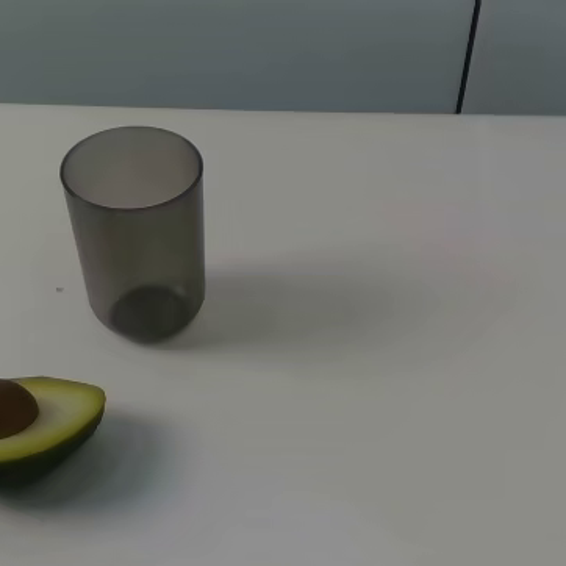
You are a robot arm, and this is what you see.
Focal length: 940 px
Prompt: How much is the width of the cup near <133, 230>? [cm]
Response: 6.5 centimetres

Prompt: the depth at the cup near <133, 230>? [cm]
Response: 44.3 centimetres

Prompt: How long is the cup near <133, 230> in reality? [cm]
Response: 11.0 centimetres

